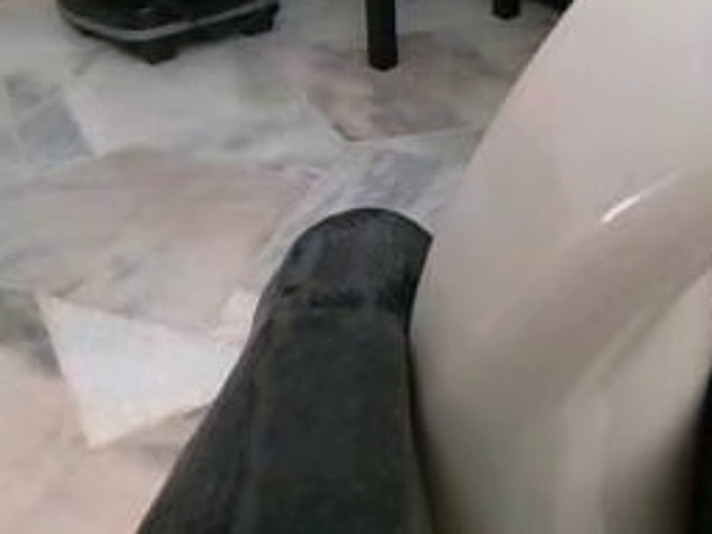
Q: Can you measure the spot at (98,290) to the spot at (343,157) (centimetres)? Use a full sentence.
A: The distance of the spot at (98,290) from the spot at (343,157) is about 37 centimeters.
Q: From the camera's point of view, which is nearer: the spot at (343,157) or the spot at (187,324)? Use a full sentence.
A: Between the spot at (343,157) and the spot at (187,324), the one that comes first in depth is the spot at (187,324).
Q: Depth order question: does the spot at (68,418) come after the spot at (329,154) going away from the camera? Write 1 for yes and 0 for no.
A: 0
